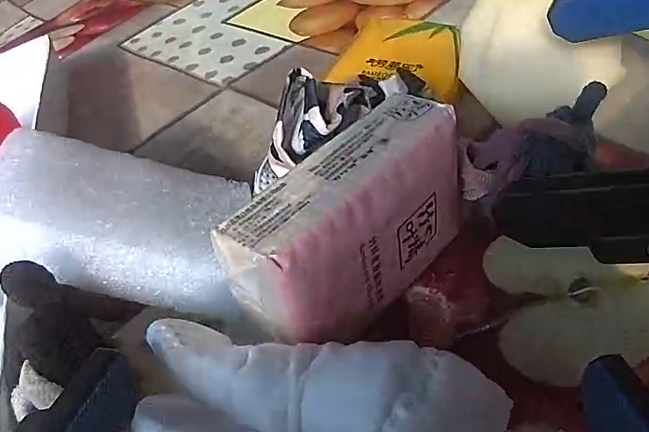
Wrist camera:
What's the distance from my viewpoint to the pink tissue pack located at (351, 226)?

roughly 0.131 metres

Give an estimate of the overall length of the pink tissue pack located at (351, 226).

roughly 0.075 metres

